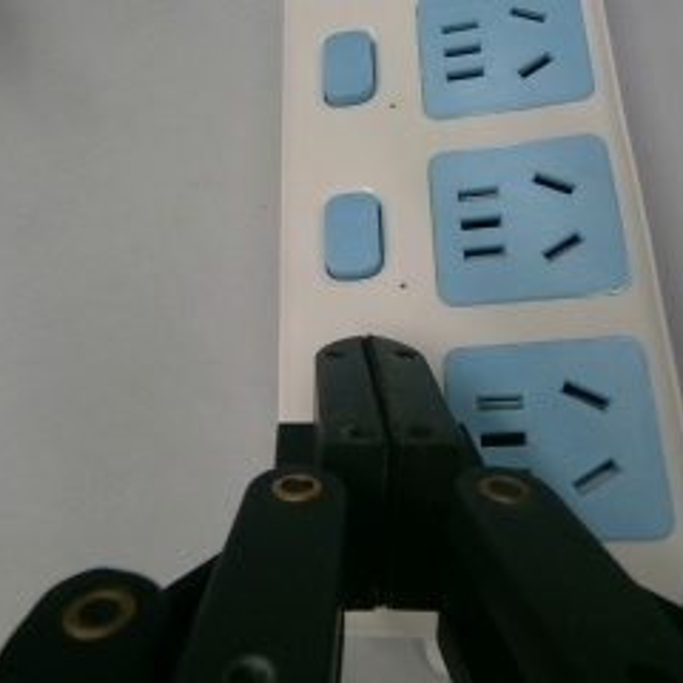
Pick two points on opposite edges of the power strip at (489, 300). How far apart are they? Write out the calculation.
Actual size ≈ 6.9 cm
Opposite edges: (283, 300), (658, 300)
Apparent size = 658 - 283 = 375 px
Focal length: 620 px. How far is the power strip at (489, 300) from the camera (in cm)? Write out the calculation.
Distance from the camera = focal length · actual size / apparent size = 620 · 6.9 / 375 = 11.4 cm
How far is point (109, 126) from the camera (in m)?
0.190
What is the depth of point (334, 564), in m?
0.058
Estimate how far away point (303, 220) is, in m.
0.131
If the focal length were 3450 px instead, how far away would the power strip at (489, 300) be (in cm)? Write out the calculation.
Distance from the camera = focal length · actual size / apparent size = 3450 · 6.9 / 375 = 63.5 cm
